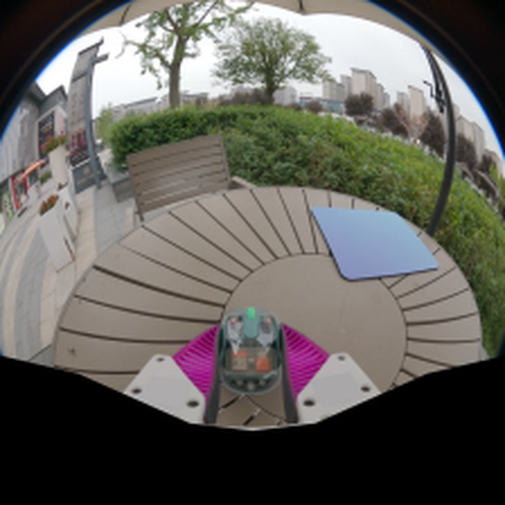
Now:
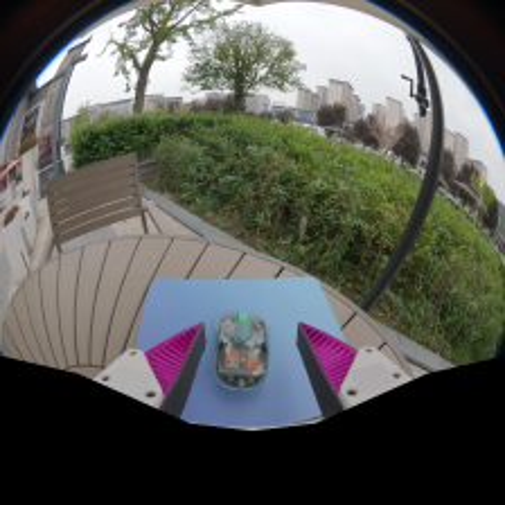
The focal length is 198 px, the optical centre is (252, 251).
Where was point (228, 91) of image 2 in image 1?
[259, 84]
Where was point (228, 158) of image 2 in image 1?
[279, 147]
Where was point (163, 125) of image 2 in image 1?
[206, 118]
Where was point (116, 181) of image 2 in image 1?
[204, 158]
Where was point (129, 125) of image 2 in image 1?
[173, 118]
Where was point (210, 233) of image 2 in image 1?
hidden
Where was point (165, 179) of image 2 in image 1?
hidden
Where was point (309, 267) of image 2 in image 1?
hidden
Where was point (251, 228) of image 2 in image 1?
hidden
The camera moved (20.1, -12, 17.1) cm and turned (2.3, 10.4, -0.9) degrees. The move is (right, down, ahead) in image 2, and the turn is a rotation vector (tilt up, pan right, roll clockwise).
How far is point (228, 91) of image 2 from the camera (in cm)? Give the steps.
Match in image 1: (259, 84)
Lens distortion: too large to triangulate
Depth by eye: about 414.7 cm
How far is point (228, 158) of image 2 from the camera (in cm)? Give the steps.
Match in image 1: (279, 147)
Lens distortion: too large to triangulate
Depth by eye: about 204.3 cm
